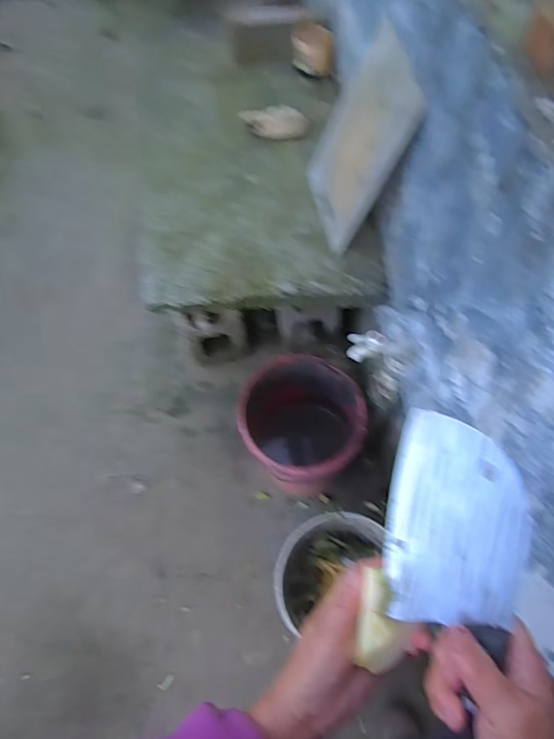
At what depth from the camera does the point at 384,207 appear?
115.0 cm

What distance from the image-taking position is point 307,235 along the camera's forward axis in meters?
1.29

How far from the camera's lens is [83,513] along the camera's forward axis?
4.420 ft

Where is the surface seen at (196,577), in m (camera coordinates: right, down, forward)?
(-0.235, 0.626, 1.287)

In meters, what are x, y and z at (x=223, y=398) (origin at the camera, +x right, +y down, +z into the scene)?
(-0.180, 0.115, 1.578)

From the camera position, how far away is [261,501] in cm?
136.3

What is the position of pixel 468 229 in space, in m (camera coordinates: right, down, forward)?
(0.319, -0.224, 0.761)

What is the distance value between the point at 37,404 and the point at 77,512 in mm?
378

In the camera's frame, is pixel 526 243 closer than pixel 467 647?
No

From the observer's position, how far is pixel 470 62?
72.0 cm

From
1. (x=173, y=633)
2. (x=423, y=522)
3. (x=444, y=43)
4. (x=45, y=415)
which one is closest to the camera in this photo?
(x=423, y=522)

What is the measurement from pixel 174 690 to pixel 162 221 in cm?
123.8

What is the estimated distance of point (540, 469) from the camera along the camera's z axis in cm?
59.2

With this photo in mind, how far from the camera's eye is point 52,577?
1.27 metres

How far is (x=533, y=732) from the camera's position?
241 mm

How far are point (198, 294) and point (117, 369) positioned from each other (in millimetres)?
538

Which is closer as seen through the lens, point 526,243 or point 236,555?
point 526,243

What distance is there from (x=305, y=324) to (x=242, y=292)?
0.41 metres

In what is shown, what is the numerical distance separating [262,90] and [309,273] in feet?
2.42

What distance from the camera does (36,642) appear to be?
1.20m

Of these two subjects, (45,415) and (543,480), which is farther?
(45,415)

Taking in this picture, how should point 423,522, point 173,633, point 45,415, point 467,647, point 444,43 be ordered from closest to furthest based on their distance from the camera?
point 467,647 → point 423,522 → point 444,43 → point 173,633 → point 45,415

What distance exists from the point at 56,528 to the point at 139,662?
45.6cm
